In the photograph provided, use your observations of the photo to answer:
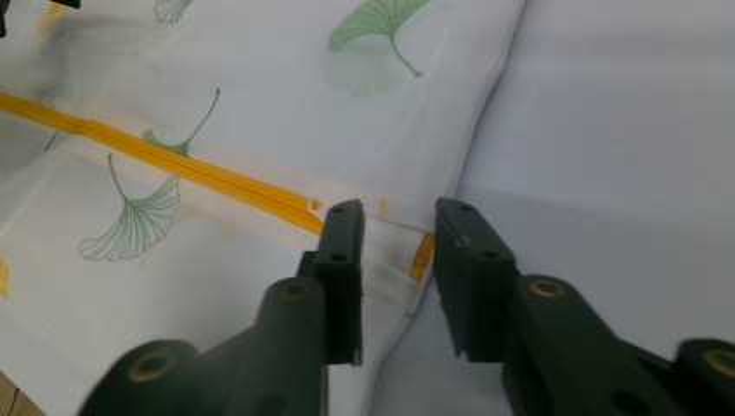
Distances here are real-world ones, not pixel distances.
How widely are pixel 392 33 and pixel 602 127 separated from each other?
89 millimetres

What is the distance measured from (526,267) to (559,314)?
0.157 feet

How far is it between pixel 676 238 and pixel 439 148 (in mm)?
66

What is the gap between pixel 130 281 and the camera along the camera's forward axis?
162 mm

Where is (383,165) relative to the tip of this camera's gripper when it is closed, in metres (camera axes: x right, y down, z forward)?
(-0.003, -0.020, 0.012)

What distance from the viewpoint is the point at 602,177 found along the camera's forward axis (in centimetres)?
10.8

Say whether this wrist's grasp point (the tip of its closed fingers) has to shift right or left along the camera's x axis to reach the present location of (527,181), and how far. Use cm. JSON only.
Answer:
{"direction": "right", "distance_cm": 4.0}

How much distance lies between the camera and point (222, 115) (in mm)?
177

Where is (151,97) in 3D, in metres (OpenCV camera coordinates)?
(-0.116, -0.059, 0.201)

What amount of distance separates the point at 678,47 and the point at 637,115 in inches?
1.02

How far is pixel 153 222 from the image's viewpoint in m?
0.169

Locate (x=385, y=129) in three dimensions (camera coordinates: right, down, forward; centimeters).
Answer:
(0.7, -2.8, 13.2)

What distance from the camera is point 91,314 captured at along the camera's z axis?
16.3cm

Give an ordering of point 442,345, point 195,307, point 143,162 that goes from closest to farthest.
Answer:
point 442,345 → point 195,307 → point 143,162

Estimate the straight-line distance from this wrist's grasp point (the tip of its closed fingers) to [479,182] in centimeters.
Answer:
3.1

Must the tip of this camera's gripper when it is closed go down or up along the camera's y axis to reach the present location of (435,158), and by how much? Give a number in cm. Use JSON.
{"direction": "up", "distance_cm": 2.1}

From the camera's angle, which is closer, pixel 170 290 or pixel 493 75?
pixel 493 75

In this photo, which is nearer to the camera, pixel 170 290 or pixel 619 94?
pixel 619 94

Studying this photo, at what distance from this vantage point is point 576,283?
0.101m

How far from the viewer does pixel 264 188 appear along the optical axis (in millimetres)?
150

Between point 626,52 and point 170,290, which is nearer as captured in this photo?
point 626,52

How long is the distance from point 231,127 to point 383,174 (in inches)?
3.44

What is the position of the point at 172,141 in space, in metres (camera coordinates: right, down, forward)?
(-0.095, -0.032, 0.183)

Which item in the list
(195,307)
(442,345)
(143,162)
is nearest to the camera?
(442,345)

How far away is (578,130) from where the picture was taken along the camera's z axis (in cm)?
11.5

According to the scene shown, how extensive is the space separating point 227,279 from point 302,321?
8.8cm

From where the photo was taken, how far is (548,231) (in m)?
0.108
